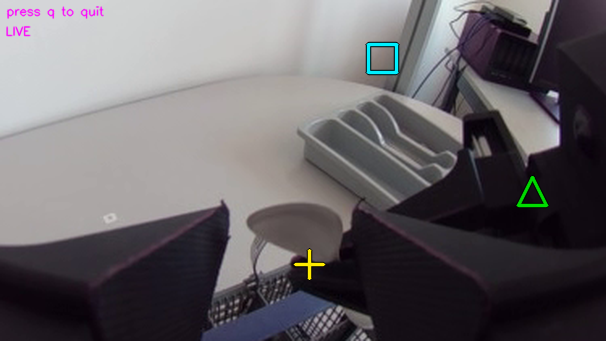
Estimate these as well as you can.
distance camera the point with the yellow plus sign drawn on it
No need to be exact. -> It's 13 centimetres away.
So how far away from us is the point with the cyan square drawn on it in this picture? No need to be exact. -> I'd say 126 centimetres.
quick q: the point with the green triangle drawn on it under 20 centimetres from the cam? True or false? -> true
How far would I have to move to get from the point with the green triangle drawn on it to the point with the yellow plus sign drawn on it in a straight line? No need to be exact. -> About 8 centimetres.
